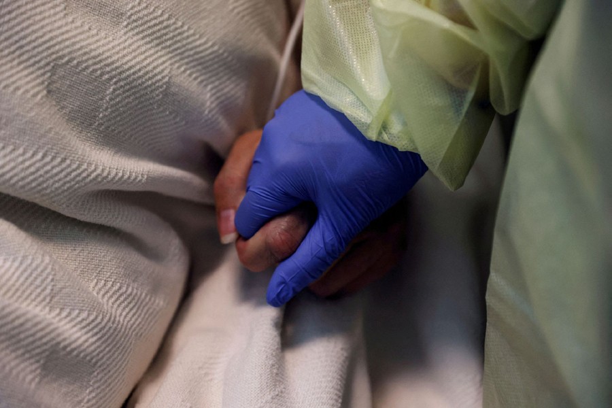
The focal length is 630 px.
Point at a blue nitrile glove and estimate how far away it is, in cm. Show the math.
Location: (321, 180)
Endpoints: (268, 300), (349, 121)
Apparent size = sqrt((349 - 268)^2 + (300 - 121)^2) = 196 px
Physical size: about 13.5 cm
Depth = focal length * physical size / apparent size = 630 * 13.5 / 196 = 43.4 cm
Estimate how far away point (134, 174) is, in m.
0.430
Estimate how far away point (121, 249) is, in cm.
43.4
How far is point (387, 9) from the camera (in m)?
0.363
